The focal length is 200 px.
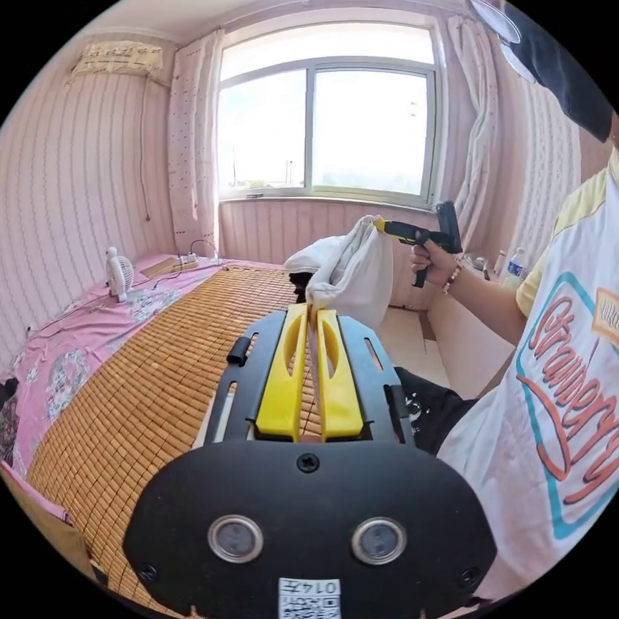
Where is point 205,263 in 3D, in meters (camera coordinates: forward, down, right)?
(1.375, -0.341, -0.780)

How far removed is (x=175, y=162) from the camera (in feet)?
4.566

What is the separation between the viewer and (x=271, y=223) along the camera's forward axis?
5.636ft

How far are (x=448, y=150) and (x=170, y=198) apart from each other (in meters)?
2.578

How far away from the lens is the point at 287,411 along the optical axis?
66 millimetres

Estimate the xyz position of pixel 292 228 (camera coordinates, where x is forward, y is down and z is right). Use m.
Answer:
(1.700, -0.710, -0.151)

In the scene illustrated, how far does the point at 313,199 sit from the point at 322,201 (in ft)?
0.236

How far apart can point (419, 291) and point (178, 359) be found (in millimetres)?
1947

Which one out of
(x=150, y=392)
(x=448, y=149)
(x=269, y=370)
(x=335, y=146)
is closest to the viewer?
(x=269, y=370)

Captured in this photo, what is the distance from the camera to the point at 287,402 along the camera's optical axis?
69 mm

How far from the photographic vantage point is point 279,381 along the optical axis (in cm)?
7.6

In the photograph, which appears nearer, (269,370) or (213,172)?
(269,370)

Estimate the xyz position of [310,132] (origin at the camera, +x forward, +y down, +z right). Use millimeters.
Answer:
(1264, -1437, -2)

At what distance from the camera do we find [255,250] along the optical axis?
6.279 feet

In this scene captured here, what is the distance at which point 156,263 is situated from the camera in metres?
1.411

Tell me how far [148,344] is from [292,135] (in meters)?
1.823

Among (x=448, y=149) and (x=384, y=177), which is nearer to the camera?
(x=448, y=149)

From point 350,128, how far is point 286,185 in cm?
75.6

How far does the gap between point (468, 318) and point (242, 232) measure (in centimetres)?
204.6

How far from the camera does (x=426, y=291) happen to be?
5.755ft

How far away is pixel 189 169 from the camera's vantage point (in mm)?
1400

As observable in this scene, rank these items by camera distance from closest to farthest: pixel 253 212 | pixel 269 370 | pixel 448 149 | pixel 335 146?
pixel 269 370 < pixel 448 149 < pixel 335 146 < pixel 253 212

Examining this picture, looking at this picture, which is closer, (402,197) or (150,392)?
(150,392)
